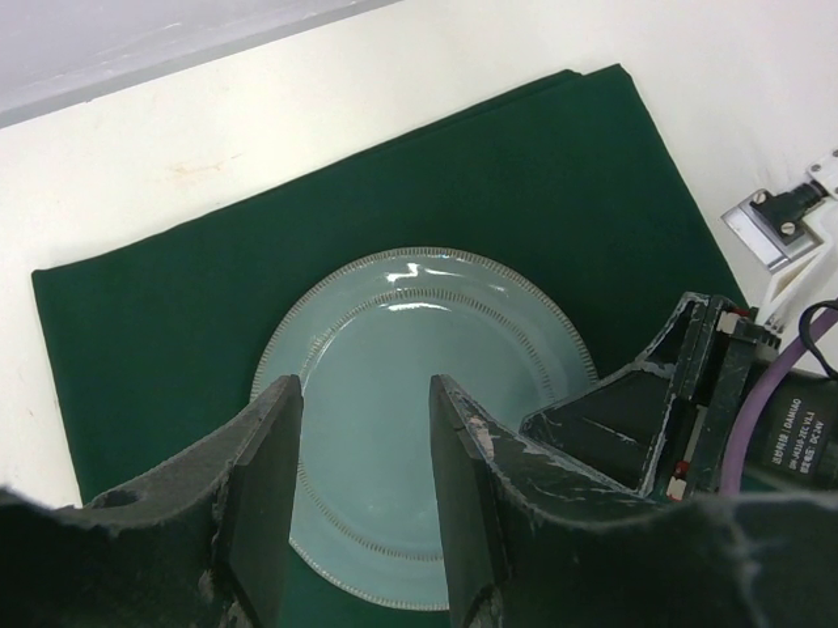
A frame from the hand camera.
<question>Does the blue plate located at column 422, row 313 show up to the right of the hand in the frame?
a) Yes b) No</question>
<answer>a</answer>
<question>Tell me: does a rightward step of the gripper take it away from the green cloth located at column 534, row 182?
a) No b) Yes</question>
<answer>a</answer>
<question>The green cloth located at column 534, row 182 is the goal: which vertical direction on screen gets the blue plate located at column 422, row 313 there?
a) up b) down</question>
<answer>a</answer>
